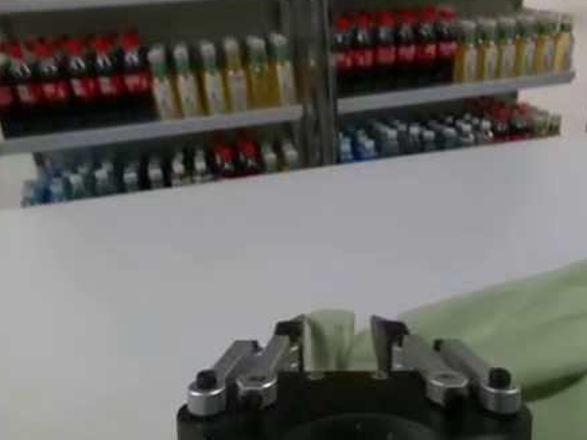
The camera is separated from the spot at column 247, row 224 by 47.7 centimeters.
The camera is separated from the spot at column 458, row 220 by 44.9 centimeters.
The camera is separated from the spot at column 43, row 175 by 148.1 centimeters.
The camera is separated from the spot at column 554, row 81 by 152.5 centimeters.
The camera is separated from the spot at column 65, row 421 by 26.3 centimeters.
